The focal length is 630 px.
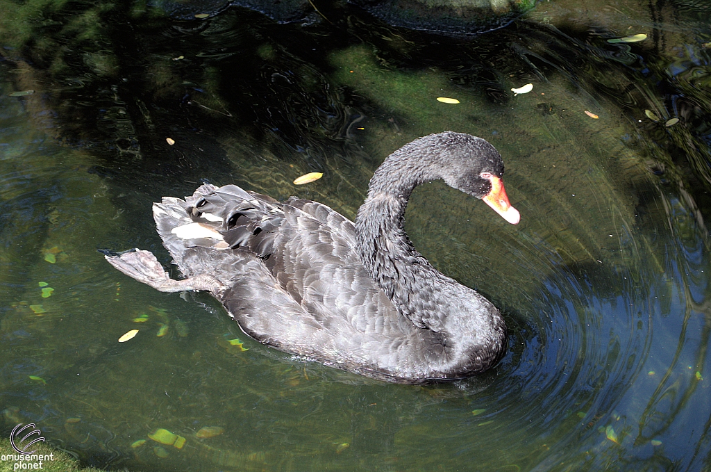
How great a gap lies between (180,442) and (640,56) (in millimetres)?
6450

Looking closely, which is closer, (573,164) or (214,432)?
(214,432)

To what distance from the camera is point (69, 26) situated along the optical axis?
770cm

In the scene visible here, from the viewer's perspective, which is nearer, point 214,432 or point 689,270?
point 214,432

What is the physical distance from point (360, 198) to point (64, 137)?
9.66 ft

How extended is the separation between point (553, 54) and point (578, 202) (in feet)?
8.60

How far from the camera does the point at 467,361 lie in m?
4.12

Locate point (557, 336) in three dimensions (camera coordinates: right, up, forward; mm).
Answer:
(1446, -714, 4496)

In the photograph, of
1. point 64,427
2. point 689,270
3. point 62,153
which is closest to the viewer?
point 64,427

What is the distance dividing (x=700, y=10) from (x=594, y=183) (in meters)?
3.84

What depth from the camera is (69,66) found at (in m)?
6.99

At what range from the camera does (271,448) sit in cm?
384

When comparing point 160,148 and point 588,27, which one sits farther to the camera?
point 588,27

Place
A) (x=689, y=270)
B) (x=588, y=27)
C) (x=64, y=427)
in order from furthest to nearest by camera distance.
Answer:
(x=588, y=27) → (x=689, y=270) → (x=64, y=427)

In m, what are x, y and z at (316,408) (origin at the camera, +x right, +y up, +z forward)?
(-0.25, -1.12, 4.08)

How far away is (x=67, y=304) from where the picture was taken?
463 cm

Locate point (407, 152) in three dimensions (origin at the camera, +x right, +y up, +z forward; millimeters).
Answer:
(336, 541, 4086)

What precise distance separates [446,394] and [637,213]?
8.29ft

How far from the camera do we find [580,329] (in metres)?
4.53

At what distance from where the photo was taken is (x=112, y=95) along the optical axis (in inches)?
260

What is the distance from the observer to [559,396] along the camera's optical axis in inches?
162

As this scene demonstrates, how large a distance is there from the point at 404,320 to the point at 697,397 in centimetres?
194

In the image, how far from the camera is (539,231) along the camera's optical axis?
5289mm
